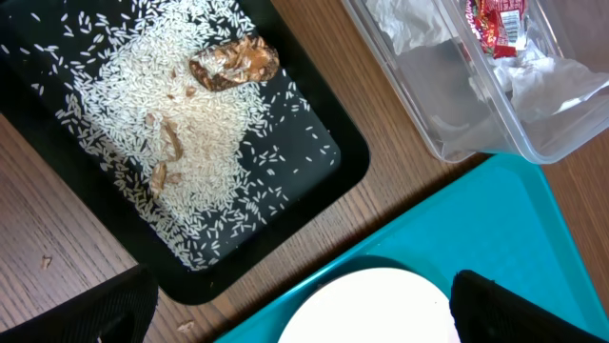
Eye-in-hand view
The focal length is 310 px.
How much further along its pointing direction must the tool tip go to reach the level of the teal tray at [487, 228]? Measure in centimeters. Close to 19.0 centimeters.
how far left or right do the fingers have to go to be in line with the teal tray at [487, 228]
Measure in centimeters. Something like 18.9 centimeters right.
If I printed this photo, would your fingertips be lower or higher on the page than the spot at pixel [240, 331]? In the photo, the fingertips appear higher than the spot at pixel [240, 331].
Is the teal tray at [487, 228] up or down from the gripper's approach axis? To aim directly at the teal tray at [487, 228], the end effector must shift, in its own frame, down.
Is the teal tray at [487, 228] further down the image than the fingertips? No.
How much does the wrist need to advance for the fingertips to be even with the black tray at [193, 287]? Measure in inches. 4.2 inches or so.
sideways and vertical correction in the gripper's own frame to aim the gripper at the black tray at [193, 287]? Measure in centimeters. The gripper should go 8.8 centimeters left and 11.5 centimeters down.
